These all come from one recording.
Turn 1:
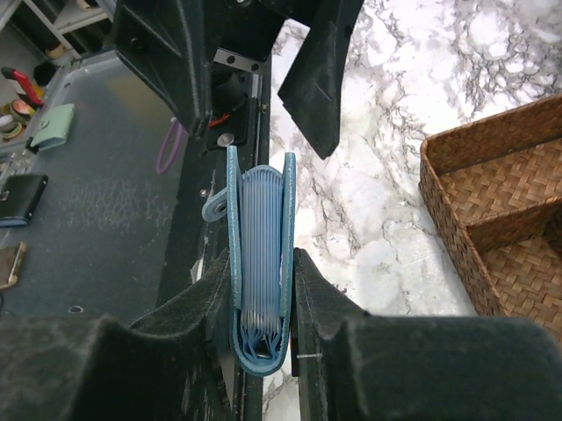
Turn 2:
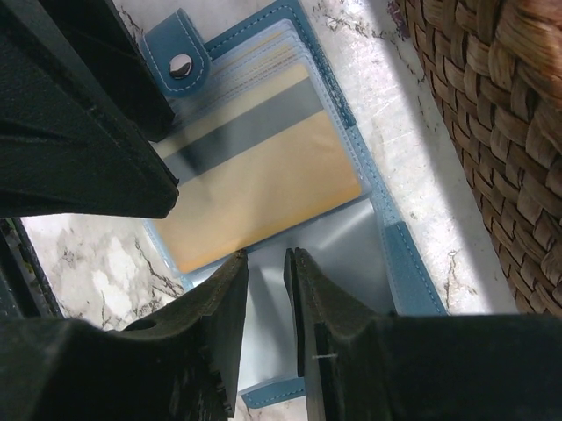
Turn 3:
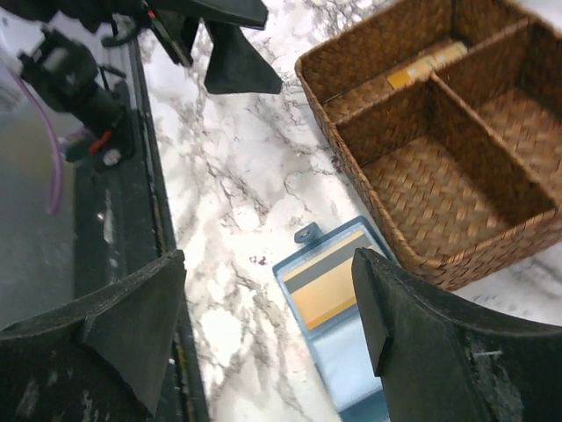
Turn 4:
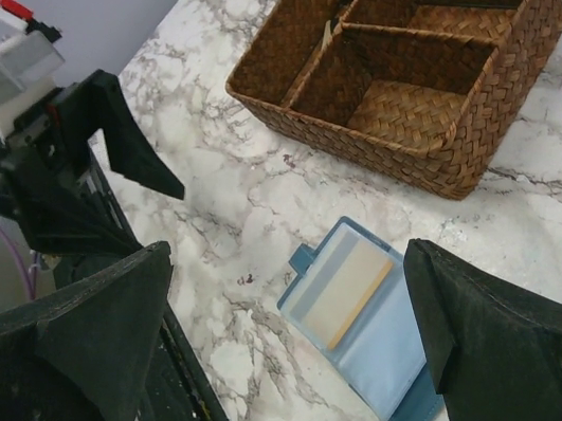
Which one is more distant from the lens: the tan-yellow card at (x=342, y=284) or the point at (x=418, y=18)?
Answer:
The point at (x=418, y=18)
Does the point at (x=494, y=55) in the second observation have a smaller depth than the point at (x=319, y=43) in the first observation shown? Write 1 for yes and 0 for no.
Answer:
1
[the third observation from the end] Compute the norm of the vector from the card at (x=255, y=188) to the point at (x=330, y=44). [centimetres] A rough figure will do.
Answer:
7 centimetres
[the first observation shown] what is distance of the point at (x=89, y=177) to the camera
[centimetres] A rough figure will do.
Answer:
63 centimetres
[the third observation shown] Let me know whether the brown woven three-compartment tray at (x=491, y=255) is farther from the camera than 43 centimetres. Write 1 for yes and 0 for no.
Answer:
0
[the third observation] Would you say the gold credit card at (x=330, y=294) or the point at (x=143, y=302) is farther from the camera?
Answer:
The gold credit card at (x=330, y=294)
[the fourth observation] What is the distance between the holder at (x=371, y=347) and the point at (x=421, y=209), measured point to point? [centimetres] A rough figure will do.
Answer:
12 centimetres
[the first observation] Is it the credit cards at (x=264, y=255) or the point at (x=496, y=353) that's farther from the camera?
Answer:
The credit cards at (x=264, y=255)
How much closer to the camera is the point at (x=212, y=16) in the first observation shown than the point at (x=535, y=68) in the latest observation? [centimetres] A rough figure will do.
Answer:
11 centimetres
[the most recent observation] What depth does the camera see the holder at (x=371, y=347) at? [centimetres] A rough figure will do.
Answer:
31 centimetres
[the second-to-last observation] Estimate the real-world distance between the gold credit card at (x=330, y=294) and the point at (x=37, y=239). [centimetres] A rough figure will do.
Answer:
45 centimetres
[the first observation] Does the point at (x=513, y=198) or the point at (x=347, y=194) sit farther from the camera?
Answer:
The point at (x=347, y=194)
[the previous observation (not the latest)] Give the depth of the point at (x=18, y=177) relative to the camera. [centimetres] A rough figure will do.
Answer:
60 centimetres
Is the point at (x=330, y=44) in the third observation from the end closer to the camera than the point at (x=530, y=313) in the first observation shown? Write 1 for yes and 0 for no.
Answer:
1
